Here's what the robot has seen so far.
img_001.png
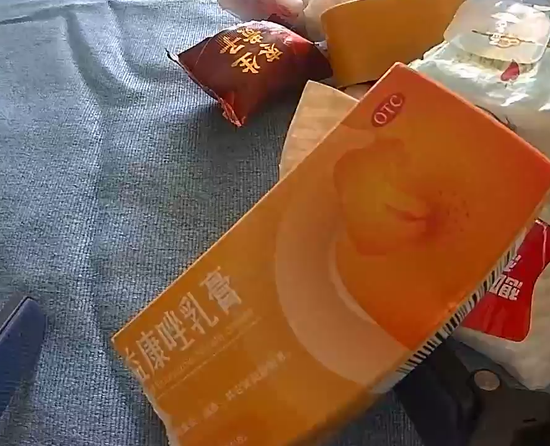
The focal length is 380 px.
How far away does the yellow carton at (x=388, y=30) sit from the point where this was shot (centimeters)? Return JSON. {"estimate_cm": 12.1}
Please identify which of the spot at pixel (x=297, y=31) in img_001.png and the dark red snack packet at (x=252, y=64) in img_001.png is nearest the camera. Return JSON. {"estimate": "dark red snack packet at (x=252, y=64) in img_001.png"}
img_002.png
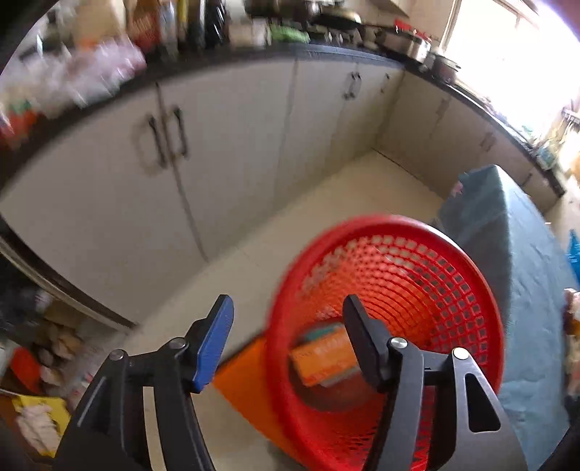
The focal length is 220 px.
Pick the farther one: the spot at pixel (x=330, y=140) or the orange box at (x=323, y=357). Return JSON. {"estimate": "spot at pixel (x=330, y=140)"}
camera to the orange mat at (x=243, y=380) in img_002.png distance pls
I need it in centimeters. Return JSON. {"estimate_cm": 23.7}
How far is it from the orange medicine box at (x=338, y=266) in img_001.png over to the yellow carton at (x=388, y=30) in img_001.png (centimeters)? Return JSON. {"estimate_cm": 9.5}
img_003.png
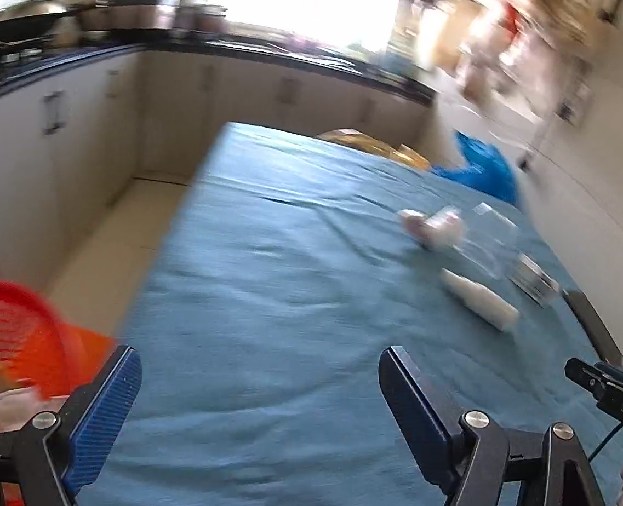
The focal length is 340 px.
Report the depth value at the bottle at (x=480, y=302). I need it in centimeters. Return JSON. {"estimate_cm": 33.5}
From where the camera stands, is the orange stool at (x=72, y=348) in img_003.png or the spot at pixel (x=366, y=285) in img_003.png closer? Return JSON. {"estimate": "orange stool at (x=72, y=348) in img_003.png"}
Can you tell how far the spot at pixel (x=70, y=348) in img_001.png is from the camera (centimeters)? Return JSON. {"estimate_cm": 9.9}
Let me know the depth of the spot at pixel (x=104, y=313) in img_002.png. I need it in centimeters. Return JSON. {"estimate_cm": 51.0}
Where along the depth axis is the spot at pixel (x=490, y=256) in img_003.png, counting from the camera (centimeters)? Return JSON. {"estimate_cm": 46.9}
